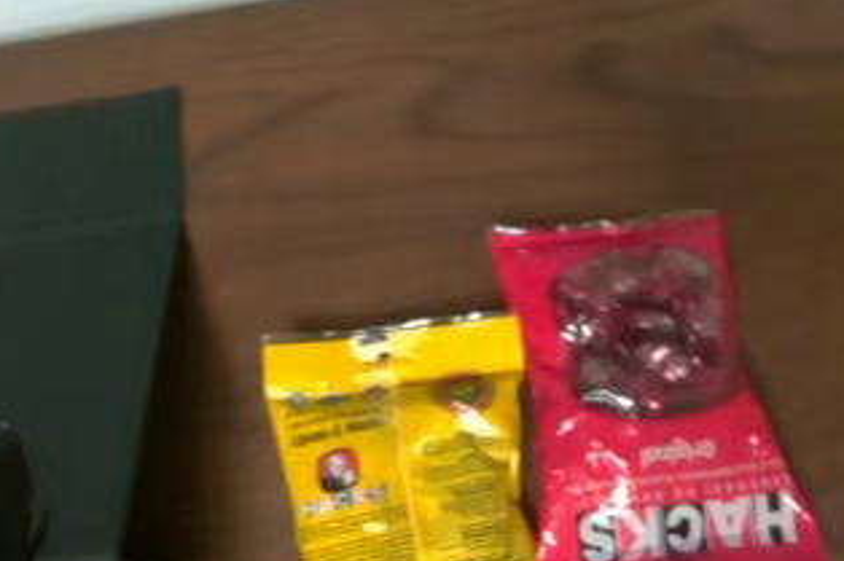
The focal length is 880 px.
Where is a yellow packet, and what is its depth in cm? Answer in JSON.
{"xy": [391, 395], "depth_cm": 37.5}
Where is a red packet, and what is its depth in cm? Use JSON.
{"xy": [678, 522], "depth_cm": 35.1}
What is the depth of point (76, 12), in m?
0.511
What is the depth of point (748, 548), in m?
0.349
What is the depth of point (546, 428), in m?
0.369
